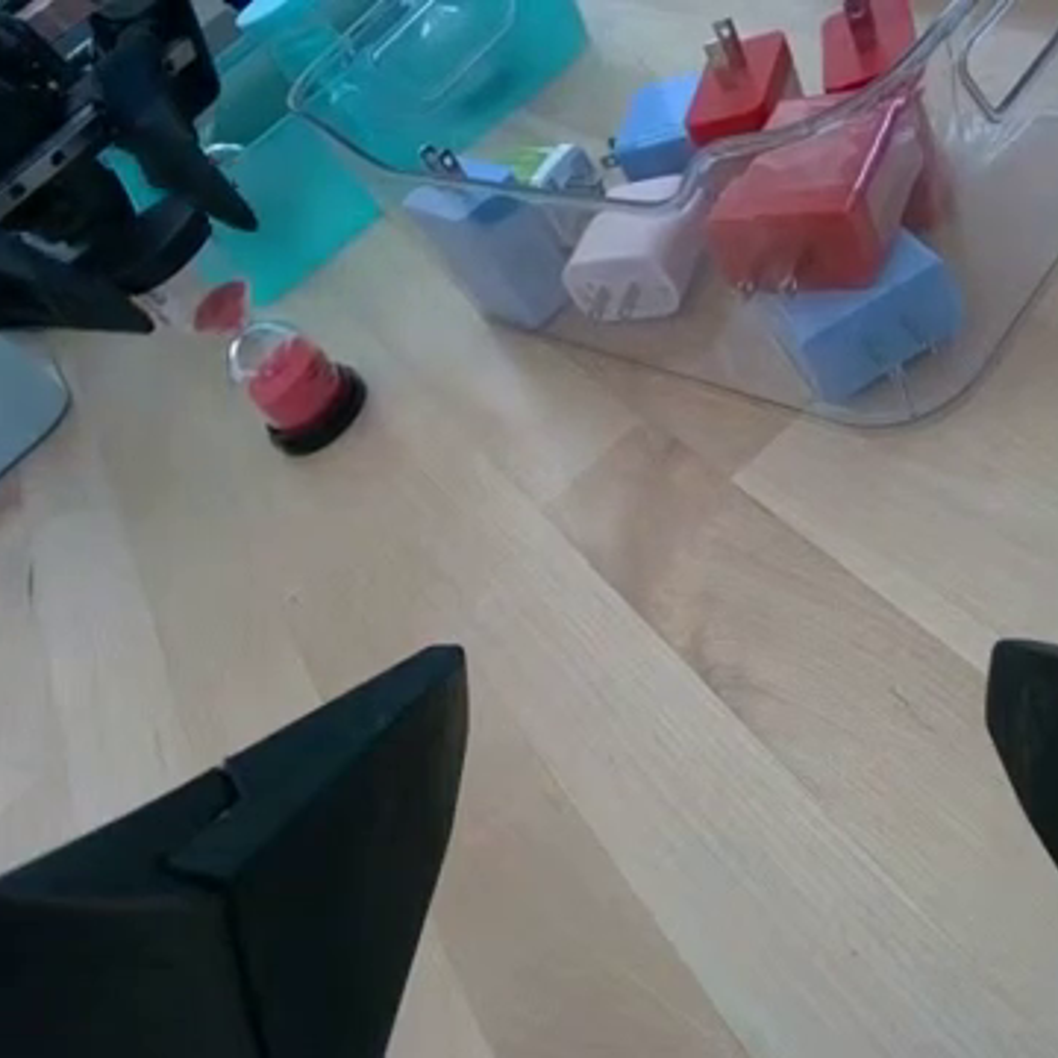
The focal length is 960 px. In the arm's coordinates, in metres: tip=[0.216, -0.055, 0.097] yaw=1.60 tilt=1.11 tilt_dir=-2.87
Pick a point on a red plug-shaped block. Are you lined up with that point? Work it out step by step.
Red plug-shaped block: at (750, 77)
Spot straight below the gripper: (951, 953)
Gap right in the image: about -0.002 m
Gap up in the image: about 0.249 m
Image right, in the arm's axes = (cos(yaw), sin(yaw)) = (cos(1.60), sin(1.60)) = (-0.029, 1.000)
Image up, in the arm's axes = (-sin(yaw), cos(yaw)) = (-1.000, -0.029)
Move = gap right * image right + gap up * image up = -0.002 * (-0.029, 1.000) + 0.249 * (-1.000, -0.029) = (-0.249, -0.009) m
Target = tip + move = (0.216, -0.055) + (-0.249, -0.009) = (-0.033, -0.064) m
Length of the move = sqrt((-0.249)^2 + (-0.009)^2) = 0.249 m
Lined up (within 0.02 m)? 0.249 >= 0.02, so no
